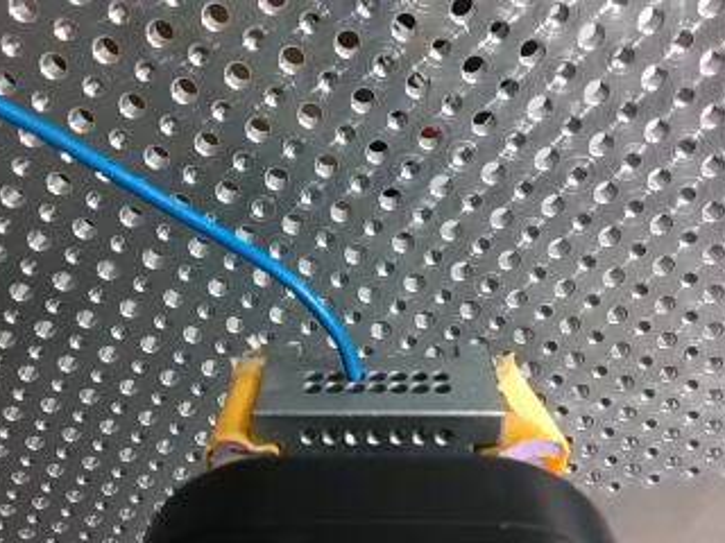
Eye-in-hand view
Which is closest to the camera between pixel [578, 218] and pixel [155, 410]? pixel [578, 218]
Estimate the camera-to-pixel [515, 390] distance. It's 0.121 m away.
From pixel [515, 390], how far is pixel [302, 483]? It's about 0.053 m.
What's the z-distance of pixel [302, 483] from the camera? About 0.080 m.
